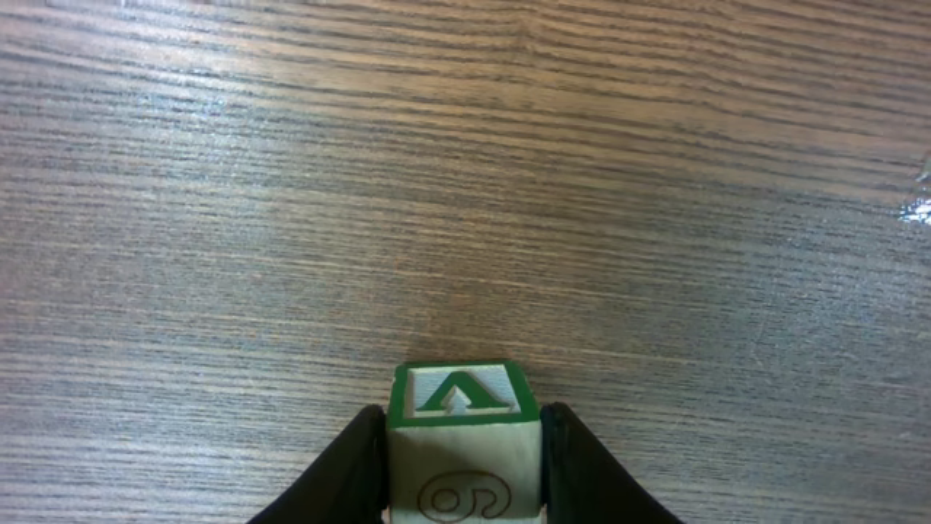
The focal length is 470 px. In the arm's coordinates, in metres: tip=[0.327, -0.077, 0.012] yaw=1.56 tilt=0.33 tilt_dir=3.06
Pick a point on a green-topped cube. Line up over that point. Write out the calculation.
Green-topped cube: at (466, 446)
Where the gripper would land: (462, 430)
Offset right in the image ~ 0.001 m
Offset up in the image ~ 0.001 m
Image right, in the arm's axes = (cos(yaw), sin(yaw)) = (cos(1.56), sin(1.56)) = (0.011, 1.000)
Image up, in the arm's axes = (-sin(yaw), cos(yaw)) = (-1.000, 0.011)
Move = offset right * image right + offset up * image up = 0.001 * (0.011, 1.000) + 0.001 * (-1.000, 0.011) = (-0.001, 0.001) m
Target = tip + move = (0.327, -0.077) + (-0.001, 0.001) = (0.326, -0.076) m
Distance to move = sqrt((-0.001)**2 + 0.001**2) = 0.001 m
Lined up to begin with (within 0.02 m)? 0.001 < 0.02, so yes
